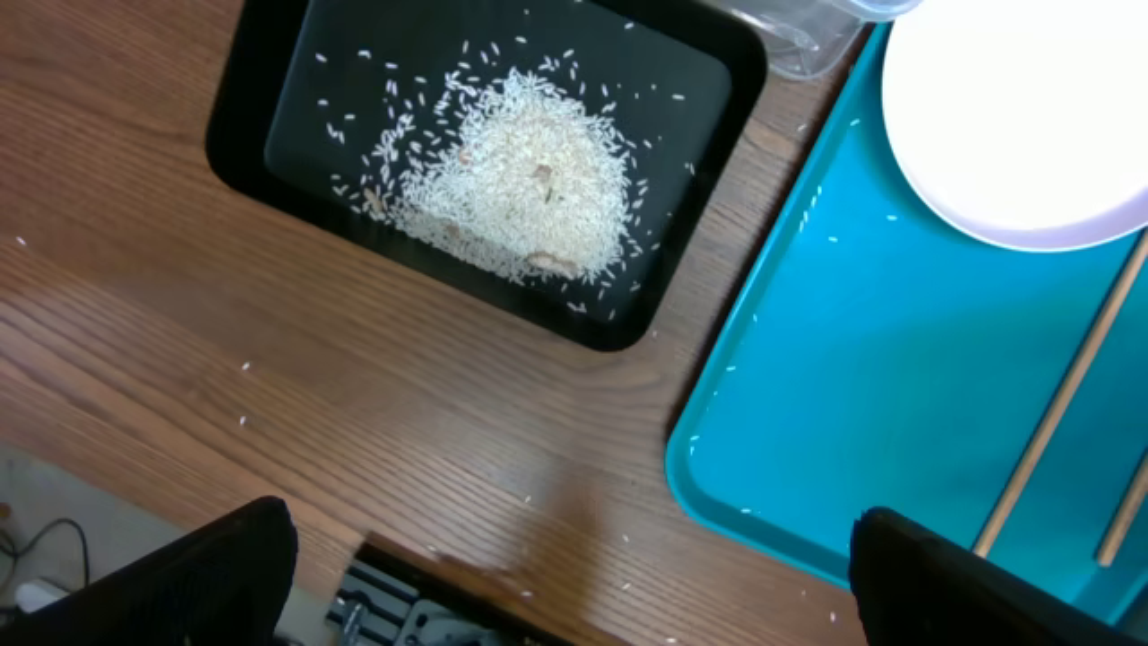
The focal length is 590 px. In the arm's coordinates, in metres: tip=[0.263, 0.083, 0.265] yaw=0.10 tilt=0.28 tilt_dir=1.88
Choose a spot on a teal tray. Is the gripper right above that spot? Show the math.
Teal tray: pixel (903, 338)
Spot straight below the gripper: (602, 303)
Error right in the image ≈ 0.182 m
Error up in the image ≈ -0.018 m
Image right, in the arm's axes = (cos(yaw), sin(yaw)) = (cos(0.10), sin(0.10)) = (0.995, 0.100)
Image up, in the arm's axes = (-sin(yaw), cos(yaw)) = (-0.100, 0.995)
Move = error right × image right + error up × image up = 0.182 × (0.995, 0.100) + (-0.018) × (-0.100, 0.995) = (0.183, 0.000) m
Target = tip + move = (0.263, 0.083) + (0.183, 0.000) = (0.446, 0.083) m
Length of the move = √(0.183² + 0.000²) = 0.183 m
Lined up (within 0.02 m)? 0.183 ≥ 0.02, so no
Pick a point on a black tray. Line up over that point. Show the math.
Black tray: pixel (691, 51)
Spot straight below the gripper: (602, 303)
Error right in the image ≈ 0.048 m
Error up in the image ≈ 0.144 m
Image right, in the arm's axes = (cos(yaw), sin(yaw)) = (cos(0.10), sin(0.10)) = (0.995, 0.100)
Image up, in the arm's axes = (-sin(yaw), cos(yaw)) = (-0.100, 0.995)
Move = error right × image right + error up × image up = 0.048 × (0.995, 0.100) + 0.144 × (-0.100, 0.995) = (0.033, 0.148) m
Target = tip + move = (0.263, 0.083) + (0.033, 0.148) = (0.296, 0.231) m
Length of the move = √(0.033² + 0.148²) = 0.152 m
Lined up to begin with (within 0.02 m)? 0.152 ≥ 0.02, so no
